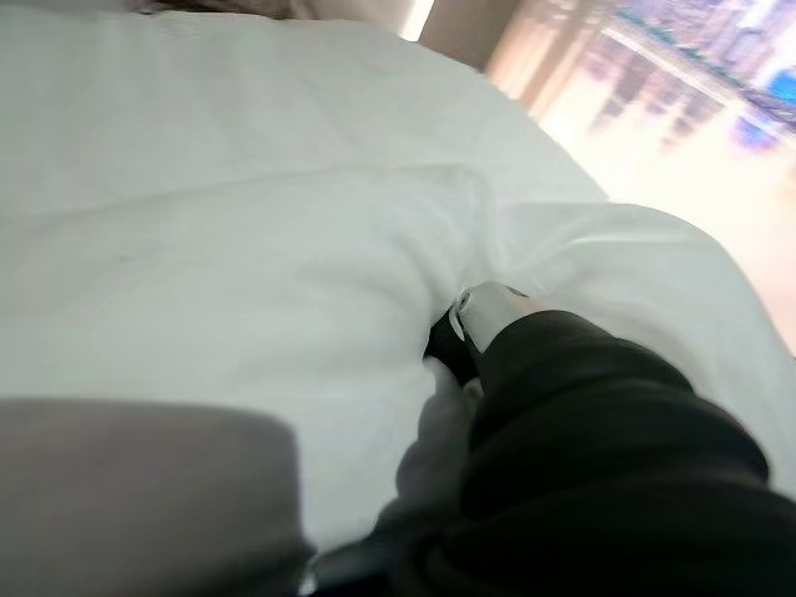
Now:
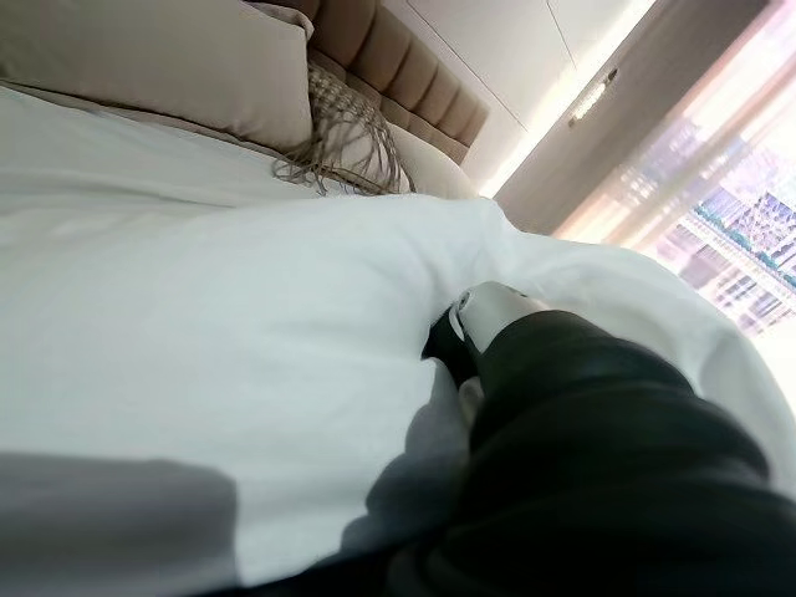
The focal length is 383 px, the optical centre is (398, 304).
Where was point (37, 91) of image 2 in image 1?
out of view
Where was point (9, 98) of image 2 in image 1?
out of view
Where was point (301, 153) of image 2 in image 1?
out of view
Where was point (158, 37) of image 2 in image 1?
out of view
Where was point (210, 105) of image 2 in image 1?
out of view
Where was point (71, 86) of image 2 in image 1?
out of view
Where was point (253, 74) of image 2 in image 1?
out of view
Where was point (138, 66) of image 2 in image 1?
out of view
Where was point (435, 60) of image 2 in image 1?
out of view
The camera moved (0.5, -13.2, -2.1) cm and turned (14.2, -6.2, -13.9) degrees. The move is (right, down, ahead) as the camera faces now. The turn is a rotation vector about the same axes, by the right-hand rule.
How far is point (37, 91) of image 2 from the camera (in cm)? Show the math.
Match in image 1: out of view, so can't triangulate
Depth ≈ 58.9 cm
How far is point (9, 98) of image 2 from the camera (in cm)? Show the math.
Match in image 1: out of view, so can't triangulate
Depth ≈ 53.0 cm
